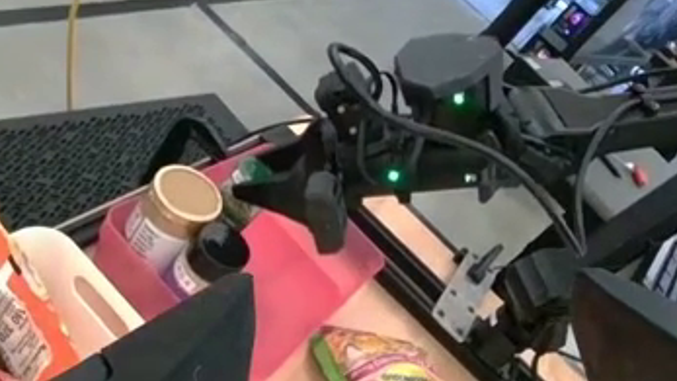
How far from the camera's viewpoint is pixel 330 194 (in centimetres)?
45.6

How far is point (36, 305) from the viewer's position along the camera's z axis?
0.34 meters

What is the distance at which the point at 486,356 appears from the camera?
74.0 centimetres

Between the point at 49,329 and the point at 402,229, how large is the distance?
1.915 ft

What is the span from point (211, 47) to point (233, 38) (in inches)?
6.56

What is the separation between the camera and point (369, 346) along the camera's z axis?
61.9 centimetres

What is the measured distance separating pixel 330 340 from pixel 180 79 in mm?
1911

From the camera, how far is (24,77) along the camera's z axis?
1880 millimetres

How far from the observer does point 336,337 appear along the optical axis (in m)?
0.62

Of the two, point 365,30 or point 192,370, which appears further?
point 365,30

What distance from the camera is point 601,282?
0.10m

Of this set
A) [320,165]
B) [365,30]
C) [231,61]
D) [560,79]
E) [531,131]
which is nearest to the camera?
[531,131]

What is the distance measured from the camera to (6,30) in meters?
1.97

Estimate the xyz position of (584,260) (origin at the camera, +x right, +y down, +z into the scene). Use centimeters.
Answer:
(26.3, 7.5, 67.0)

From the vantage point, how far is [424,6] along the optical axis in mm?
4674

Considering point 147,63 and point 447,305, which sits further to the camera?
point 147,63

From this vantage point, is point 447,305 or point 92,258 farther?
point 447,305

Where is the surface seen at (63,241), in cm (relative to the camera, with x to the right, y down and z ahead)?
(-19.3, 3.6, 44.8)

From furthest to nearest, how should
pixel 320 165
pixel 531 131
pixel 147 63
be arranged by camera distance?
1. pixel 147 63
2. pixel 320 165
3. pixel 531 131

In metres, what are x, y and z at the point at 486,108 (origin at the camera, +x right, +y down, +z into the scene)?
(0.113, -0.062, 0.476)

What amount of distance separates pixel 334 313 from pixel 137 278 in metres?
0.24

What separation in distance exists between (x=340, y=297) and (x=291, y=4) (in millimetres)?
2914

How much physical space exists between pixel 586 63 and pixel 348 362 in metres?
0.68
